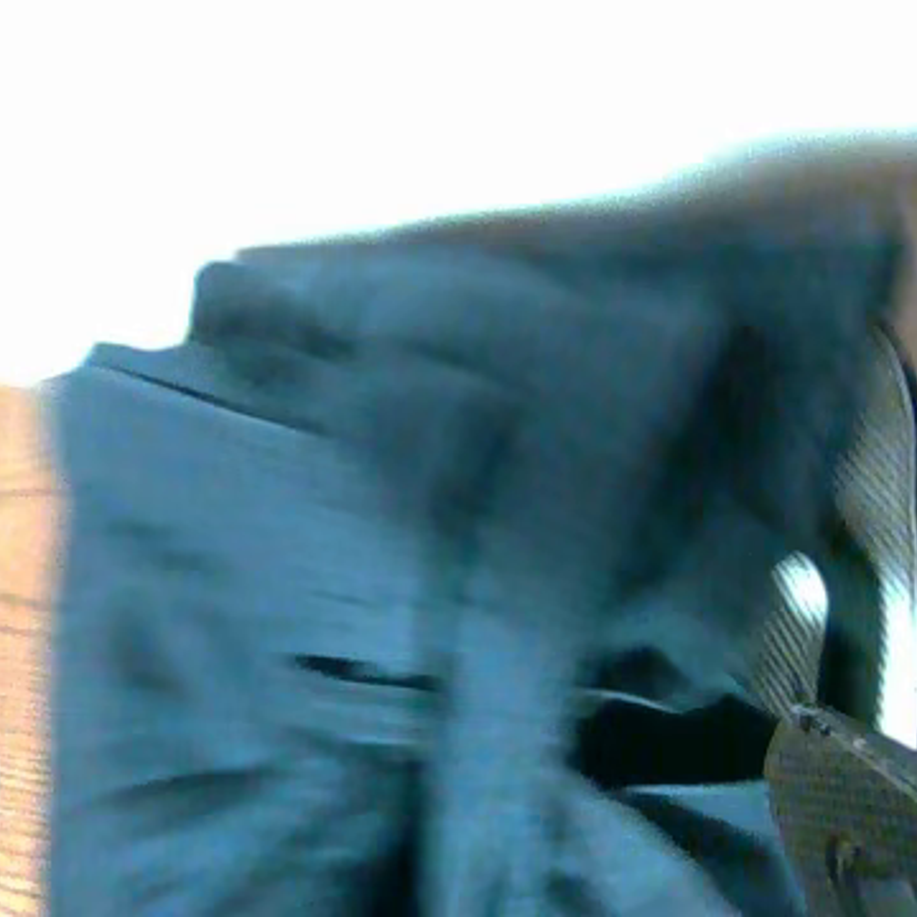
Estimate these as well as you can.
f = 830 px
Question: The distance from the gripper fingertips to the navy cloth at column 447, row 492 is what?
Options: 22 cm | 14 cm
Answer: 14 cm

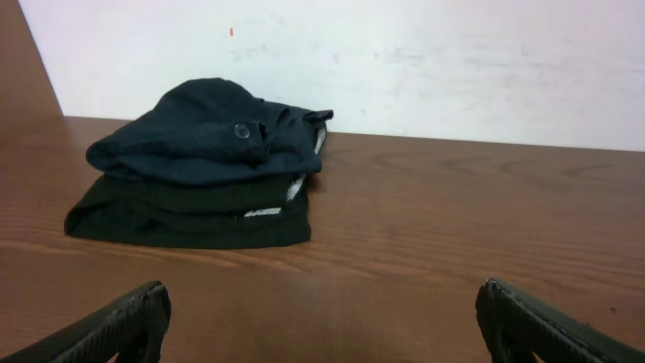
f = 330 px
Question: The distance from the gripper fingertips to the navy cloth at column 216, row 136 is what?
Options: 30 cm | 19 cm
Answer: 30 cm

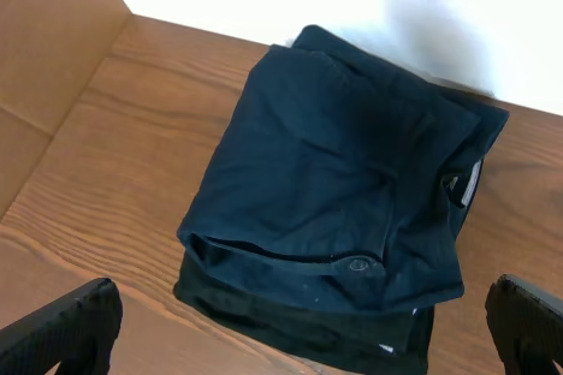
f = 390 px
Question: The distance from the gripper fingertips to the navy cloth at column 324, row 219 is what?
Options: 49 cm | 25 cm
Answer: 25 cm

